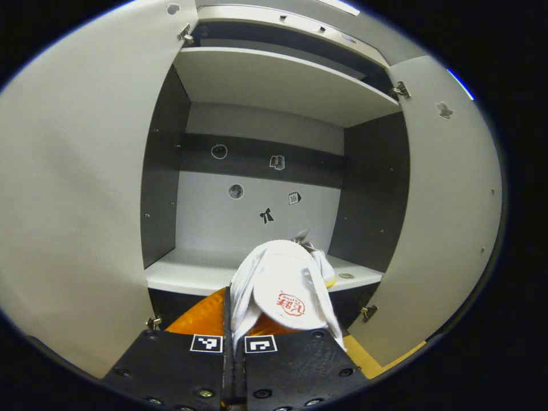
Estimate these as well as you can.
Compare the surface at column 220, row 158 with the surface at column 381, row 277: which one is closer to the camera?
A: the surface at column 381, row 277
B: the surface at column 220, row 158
A: the surface at column 381, row 277
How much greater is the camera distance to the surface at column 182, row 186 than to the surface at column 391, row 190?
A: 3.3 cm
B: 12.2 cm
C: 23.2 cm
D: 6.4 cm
D: 6.4 cm
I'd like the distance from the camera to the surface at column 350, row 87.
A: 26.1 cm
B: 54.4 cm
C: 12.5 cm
A: 26.1 cm
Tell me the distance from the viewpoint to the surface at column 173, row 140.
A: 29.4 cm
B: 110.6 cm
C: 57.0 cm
A: 29.4 cm
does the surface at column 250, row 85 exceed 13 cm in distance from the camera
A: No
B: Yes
B: Yes
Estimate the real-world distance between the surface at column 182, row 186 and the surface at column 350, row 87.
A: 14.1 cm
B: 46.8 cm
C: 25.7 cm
B: 46.8 cm
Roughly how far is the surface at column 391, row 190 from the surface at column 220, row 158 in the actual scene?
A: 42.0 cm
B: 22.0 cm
A: 42.0 cm
